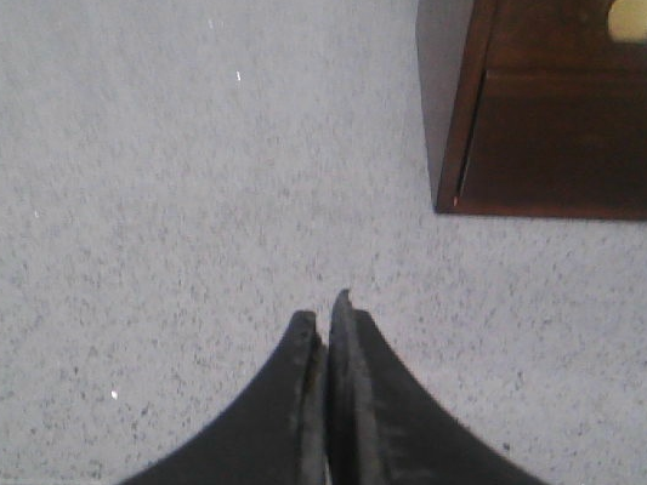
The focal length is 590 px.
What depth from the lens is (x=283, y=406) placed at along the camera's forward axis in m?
0.082

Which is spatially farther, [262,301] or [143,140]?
[143,140]

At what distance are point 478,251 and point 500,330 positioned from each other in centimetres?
5.9

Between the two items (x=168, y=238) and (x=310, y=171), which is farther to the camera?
(x=310, y=171)

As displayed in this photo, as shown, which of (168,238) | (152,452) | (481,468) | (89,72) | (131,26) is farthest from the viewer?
(131,26)

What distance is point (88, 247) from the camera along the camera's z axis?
38.6cm

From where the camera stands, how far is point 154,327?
346mm

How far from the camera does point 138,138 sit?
18.05 inches

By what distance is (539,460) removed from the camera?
0.964ft

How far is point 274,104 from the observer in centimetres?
48.8

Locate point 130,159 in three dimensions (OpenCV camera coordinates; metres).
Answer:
(-0.143, -0.062, 0.442)

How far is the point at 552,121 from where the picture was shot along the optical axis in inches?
13.41

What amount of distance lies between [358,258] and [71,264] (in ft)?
0.590

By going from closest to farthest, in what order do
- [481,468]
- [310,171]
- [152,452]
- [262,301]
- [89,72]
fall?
[481,468] < [152,452] < [262,301] < [310,171] < [89,72]

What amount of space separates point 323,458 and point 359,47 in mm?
512

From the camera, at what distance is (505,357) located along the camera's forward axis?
1.085ft

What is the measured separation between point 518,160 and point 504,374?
5.11 inches

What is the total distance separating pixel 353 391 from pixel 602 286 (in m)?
0.316

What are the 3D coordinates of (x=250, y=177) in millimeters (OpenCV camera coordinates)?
(-53, -47, 429)

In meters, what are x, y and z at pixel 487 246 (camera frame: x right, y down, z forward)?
(0.106, 0.003, 0.383)

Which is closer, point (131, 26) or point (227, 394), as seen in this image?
point (227, 394)

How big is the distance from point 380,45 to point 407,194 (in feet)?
0.665

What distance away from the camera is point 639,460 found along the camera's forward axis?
0.961ft
